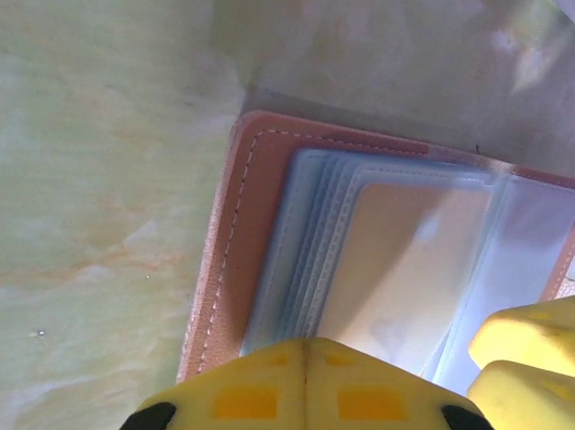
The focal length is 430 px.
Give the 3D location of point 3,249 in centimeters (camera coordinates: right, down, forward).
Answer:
(-4.1, 0.5, 6.3)

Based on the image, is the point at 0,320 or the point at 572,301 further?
the point at 572,301

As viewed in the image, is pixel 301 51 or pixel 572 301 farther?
pixel 572 301

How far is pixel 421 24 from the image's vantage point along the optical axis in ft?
0.312

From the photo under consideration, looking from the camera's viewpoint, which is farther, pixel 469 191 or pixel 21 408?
pixel 469 191

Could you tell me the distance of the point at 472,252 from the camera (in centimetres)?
12.5

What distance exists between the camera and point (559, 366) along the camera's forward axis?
110 mm

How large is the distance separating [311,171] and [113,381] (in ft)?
0.183

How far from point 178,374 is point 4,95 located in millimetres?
59

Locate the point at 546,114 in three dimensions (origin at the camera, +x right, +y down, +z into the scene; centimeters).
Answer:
(9.5, -3.7, 15.1)

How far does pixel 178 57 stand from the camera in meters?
0.066

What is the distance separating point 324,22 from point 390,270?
57mm

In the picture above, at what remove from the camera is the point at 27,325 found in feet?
0.229

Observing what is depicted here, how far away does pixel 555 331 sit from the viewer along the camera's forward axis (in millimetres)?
110

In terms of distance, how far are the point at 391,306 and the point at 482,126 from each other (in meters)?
0.063

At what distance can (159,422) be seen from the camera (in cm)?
6.1

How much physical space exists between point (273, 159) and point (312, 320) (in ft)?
0.121

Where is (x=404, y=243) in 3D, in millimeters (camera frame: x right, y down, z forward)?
(28, 7, 101)

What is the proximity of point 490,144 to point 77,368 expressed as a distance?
0.128m

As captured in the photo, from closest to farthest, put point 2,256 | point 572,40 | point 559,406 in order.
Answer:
point 2,256 → point 559,406 → point 572,40

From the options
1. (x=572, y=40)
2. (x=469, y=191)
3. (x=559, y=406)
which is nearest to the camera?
(x=559, y=406)

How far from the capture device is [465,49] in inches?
4.26

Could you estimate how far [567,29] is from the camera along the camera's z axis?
0.448 feet
